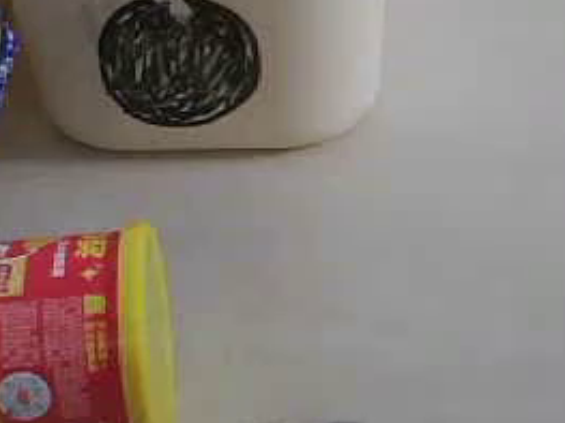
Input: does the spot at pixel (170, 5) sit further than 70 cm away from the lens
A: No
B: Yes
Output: A
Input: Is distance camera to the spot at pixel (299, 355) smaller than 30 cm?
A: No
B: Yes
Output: A
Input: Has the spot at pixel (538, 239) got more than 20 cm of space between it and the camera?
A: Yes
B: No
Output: A
